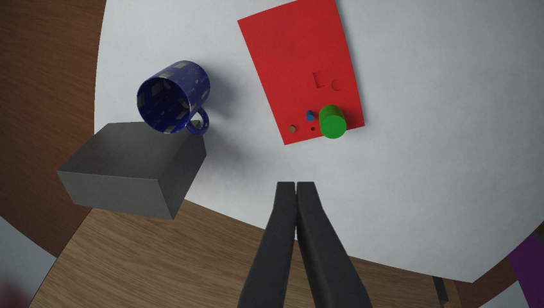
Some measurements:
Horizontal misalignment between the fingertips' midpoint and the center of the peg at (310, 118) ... 6.0 cm
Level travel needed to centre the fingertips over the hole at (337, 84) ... 5.6 cm
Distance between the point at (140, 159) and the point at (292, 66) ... 24.3 cm
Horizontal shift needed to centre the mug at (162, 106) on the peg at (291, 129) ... 17.8 cm
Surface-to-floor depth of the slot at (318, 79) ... 0.4 cm
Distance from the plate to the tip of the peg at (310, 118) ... 1.6 cm
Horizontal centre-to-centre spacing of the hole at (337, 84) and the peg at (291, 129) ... 9.5 cm
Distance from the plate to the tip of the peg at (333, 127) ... 3.7 cm
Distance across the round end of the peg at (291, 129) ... 1.0 cm
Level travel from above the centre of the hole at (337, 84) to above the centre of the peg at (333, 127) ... 4.9 cm
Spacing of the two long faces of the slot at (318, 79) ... 1.1 cm
